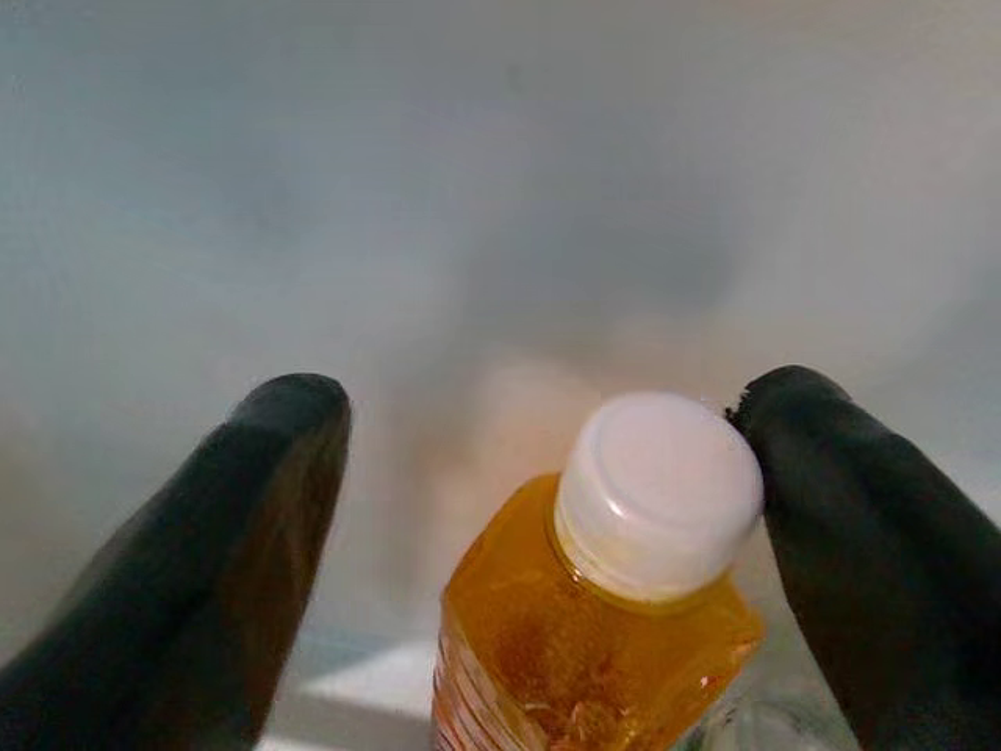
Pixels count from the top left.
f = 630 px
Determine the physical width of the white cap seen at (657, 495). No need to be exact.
3 cm

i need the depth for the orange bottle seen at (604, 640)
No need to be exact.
9 cm

